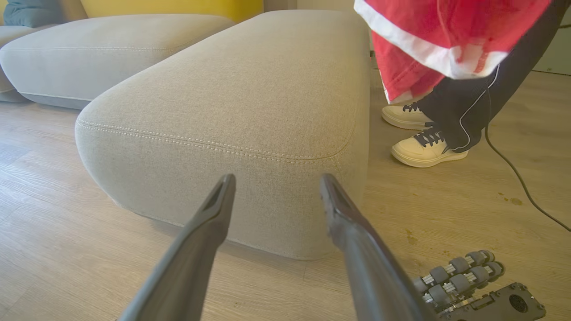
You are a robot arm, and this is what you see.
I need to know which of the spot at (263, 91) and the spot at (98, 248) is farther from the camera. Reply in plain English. Of the spot at (263, 91) and the spot at (98, 248), the more remote from the camera is the spot at (98, 248).
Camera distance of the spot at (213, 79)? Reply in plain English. The estimated depth of the spot at (213, 79) from the camera is 40.8 cm.
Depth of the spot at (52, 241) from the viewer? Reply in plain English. Relative to the camera, the spot at (52, 241) sits at a depth of 56.1 cm.
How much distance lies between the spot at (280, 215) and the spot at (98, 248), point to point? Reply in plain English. A straight line from the spot at (280, 215) to the spot at (98, 248) would be 54.7 cm long.
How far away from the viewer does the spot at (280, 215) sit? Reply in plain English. In camera coordinates, the spot at (280, 215) has a depth of 33.2 cm.
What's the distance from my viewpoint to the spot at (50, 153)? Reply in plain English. The distance from the camera to the spot at (50, 153) is 83.9 cm.
